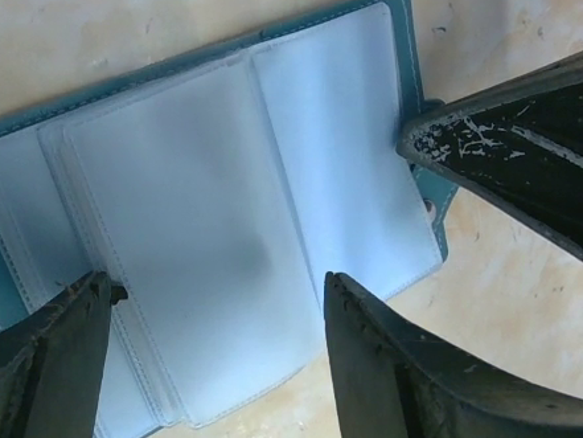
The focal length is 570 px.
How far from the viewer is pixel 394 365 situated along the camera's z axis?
0.307 feet

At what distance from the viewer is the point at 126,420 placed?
6.63 inches

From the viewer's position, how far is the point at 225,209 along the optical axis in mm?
163

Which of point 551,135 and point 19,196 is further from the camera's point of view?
point 551,135

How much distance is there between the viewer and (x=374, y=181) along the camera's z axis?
198 millimetres

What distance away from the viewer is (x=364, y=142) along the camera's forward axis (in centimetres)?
19.2

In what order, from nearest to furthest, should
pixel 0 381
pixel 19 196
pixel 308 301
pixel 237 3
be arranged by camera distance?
pixel 0 381, pixel 19 196, pixel 237 3, pixel 308 301

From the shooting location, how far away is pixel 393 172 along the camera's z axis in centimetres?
20.2

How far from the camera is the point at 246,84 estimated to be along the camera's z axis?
0.526 feet

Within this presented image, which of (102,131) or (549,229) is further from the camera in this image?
(549,229)

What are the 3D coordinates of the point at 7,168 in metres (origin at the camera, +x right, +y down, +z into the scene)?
(-0.072, -0.013, 0.136)

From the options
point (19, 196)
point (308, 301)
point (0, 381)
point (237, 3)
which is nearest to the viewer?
point (0, 381)

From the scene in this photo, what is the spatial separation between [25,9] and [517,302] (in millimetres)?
232

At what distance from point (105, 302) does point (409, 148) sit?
112 mm

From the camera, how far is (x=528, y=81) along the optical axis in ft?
0.555

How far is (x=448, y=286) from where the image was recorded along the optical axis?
0.242 meters

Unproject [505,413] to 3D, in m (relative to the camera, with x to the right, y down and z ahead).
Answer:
(0.023, 0.021, 0.066)

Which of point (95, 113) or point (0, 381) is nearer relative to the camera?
point (0, 381)

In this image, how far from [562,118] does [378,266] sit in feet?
0.243

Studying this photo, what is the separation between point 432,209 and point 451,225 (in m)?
0.022

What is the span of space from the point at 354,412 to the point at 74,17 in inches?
4.58

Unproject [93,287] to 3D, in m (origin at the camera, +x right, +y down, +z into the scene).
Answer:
(-0.045, 0.016, 0.126)

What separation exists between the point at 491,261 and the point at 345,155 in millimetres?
100
